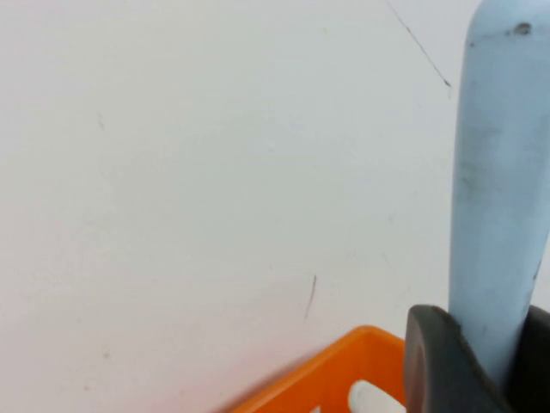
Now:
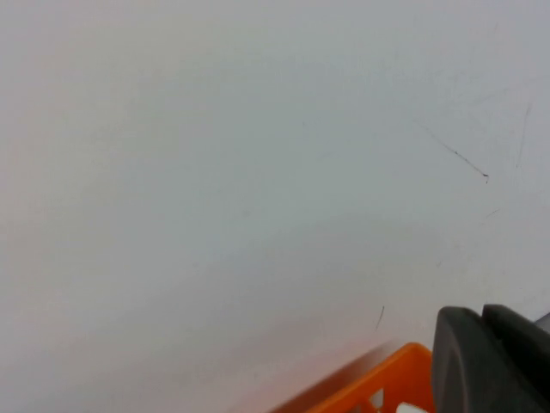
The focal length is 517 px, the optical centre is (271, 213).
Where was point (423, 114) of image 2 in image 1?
out of view
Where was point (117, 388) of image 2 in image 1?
out of view
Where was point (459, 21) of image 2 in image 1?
out of view
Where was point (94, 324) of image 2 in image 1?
out of view
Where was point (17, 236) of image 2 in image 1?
out of view
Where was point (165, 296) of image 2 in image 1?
out of view
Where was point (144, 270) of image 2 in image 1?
out of view
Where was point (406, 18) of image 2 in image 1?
out of view
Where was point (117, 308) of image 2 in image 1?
out of view
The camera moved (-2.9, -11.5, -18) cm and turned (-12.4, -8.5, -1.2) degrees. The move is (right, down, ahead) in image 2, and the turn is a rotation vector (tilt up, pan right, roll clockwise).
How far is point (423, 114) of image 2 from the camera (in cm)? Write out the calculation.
Same point in image 1: out of view, so can't triangulate
Depth ≈ 40.6 cm
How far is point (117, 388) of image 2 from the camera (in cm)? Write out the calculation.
Same point in image 1: out of view, so can't triangulate
Depth ≈ 38.8 cm
